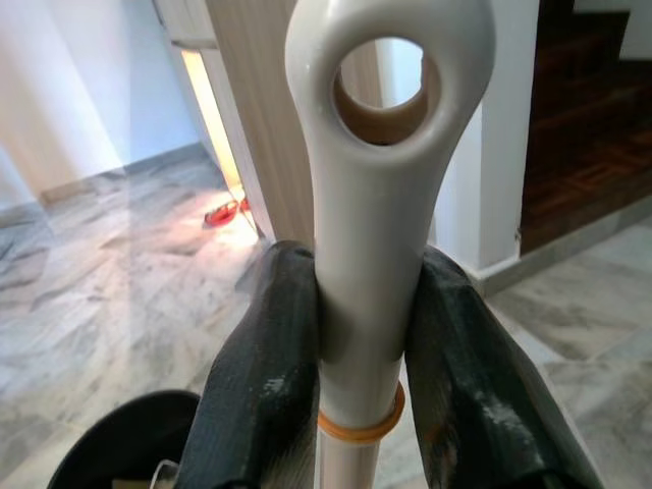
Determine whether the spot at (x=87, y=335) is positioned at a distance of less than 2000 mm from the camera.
yep

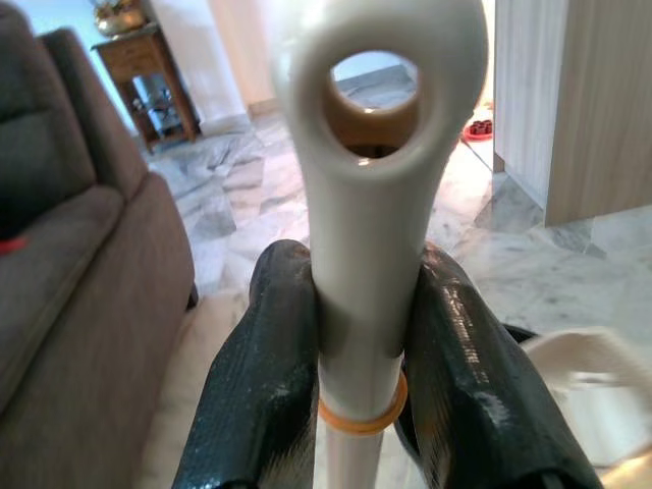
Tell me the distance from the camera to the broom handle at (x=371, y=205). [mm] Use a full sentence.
The z-distance from the camera to the broom handle at (x=371, y=205) is 63 mm.

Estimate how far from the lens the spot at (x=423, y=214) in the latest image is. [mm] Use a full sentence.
Relative to the camera, the spot at (x=423, y=214) in the latest image sits at a depth of 69 mm.

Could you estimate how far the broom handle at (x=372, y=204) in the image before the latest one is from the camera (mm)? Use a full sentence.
The broom handle at (x=372, y=204) in the image before the latest one is at a depth of 65 mm.

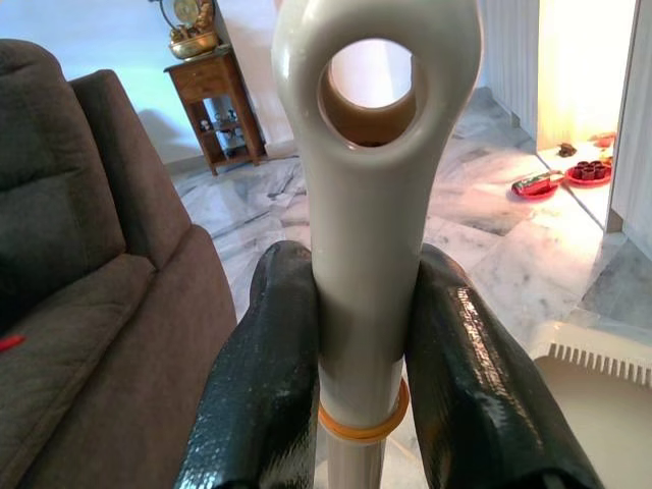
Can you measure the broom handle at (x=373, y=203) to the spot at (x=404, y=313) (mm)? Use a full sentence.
A string stretched from the broom handle at (x=373, y=203) to the spot at (x=404, y=313) would measure 27 mm.

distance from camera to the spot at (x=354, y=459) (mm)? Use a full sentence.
Along the camera's viewing axis, the spot at (x=354, y=459) is 116 mm out.

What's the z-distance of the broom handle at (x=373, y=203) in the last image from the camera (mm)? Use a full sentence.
Seen from the camera, the broom handle at (x=373, y=203) in the last image lies at a depth of 65 mm.

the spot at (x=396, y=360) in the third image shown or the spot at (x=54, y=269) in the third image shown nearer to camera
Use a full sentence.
Of the two, the spot at (x=396, y=360) in the third image shown and the spot at (x=54, y=269) in the third image shown, the one nearest the camera is the spot at (x=396, y=360) in the third image shown.

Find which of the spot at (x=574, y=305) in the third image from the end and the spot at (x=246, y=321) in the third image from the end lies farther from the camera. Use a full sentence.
Comparing how far the spot at (x=574, y=305) in the third image from the end and the spot at (x=246, y=321) in the third image from the end are from the camera, the farther is the spot at (x=574, y=305) in the third image from the end.

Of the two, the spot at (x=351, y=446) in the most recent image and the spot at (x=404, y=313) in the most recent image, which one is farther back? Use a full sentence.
Seen from the camera, of the spot at (x=351, y=446) in the most recent image and the spot at (x=404, y=313) in the most recent image the further one is the spot at (x=351, y=446) in the most recent image.

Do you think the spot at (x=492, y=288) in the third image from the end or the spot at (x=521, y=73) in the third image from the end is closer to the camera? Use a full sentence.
Between the spot at (x=492, y=288) in the third image from the end and the spot at (x=521, y=73) in the third image from the end, the one more in the foreground is the spot at (x=521, y=73) in the third image from the end.

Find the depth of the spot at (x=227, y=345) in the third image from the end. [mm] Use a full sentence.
The spot at (x=227, y=345) in the third image from the end lies at roughly 74 mm from the camera.

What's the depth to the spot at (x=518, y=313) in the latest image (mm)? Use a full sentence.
The distance between the lens and the spot at (x=518, y=313) in the latest image is 1021 mm.

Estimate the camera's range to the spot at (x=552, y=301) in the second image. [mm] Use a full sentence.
From where the picture was taken, the spot at (x=552, y=301) in the second image is about 968 mm away.

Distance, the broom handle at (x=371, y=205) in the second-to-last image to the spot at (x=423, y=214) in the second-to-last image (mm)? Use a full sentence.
distance from the broom handle at (x=371, y=205) in the second-to-last image to the spot at (x=423, y=214) in the second-to-last image is roughly 12 mm

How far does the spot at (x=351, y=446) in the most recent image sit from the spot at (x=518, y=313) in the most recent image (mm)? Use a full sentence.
As the crow flies, the spot at (x=518, y=313) in the most recent image to the spot at (x=351, y=446) in the most recent image is 1024 mm.

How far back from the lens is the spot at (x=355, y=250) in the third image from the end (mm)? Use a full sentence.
The photo places the spot at (x=355, y=250) in the third image from the end at a depth of 70 mm.

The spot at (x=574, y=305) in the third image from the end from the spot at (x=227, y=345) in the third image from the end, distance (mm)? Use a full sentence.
The distance separating the spot at (x=574, y=305) in the third image from the end and the spot at (x=227, y=345) in the third image from the end is roughly 1155 mm.

